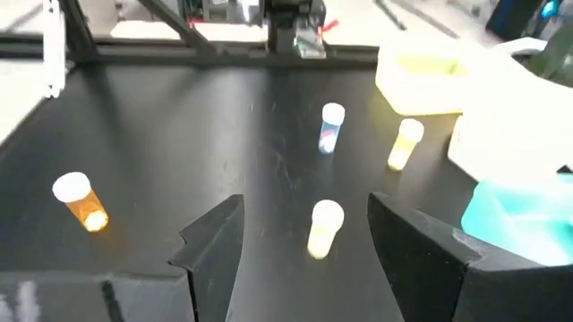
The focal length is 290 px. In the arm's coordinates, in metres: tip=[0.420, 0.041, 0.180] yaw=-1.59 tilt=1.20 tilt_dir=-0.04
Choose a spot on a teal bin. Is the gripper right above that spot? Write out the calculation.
Teal bin: at (517, 215)
Where the gripper would land: below the image
Error right in the image ~ 0.264 m
Error up in the image ~ 0.134 m
Image right, in the arm's axes = (cos(yaw), sin(yaw)) = (cos(-1.59), sin(-1.59)) = (-0.019, -1.000)
Image up, in the arm's axes = (-sin(yaw), cos(yaw)) = (1.000, -0.019)
Move = error right * image right + error up * image up = 0.264 * (-0.019, -1.000) + 0.134 * (1.000, -0.019) = (0.129, -0.267) m
New position = tip + move = (0.420, 0.041) + (0.129, -0.267) = (0.549, -0.226) m
Distance to move = sqrt(0.129**2 + (-0.267)**2) = 0.297 m
Lined up (within 0.02 m)? 0.297 >= 0.02, so no
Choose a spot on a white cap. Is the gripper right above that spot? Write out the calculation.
White cap: at (72, 187)
Where the gripper would land: below the image
Error right in the image ~ -0.189 m
Error up in the image ~ 0.100 m
Image right, in the arm's axes = (cos(yaw), sin(yaw)) = (cos(-1.59), sin(-1.59)) = (-0.019, -1.000)
Image up, in the arm's axes = (-sin(yaw), cos(yaw)) = (1.000, -0.019)
Move = error right * image right + error up * image up = -0.189 * (-0.019, -1.000) + 0.100 * (1.000, -0.019) = (0.104, 0.187) m
New position = tip + move = (0.420, 0.041) + (0.104, 0.187) = (0.524, 0.228) m
Distance to move = sqrt(0.104**2 + 0.187**2) = 0.214 m
Lined up (within 0.02 m)? 0.214 >= 0.02, so no
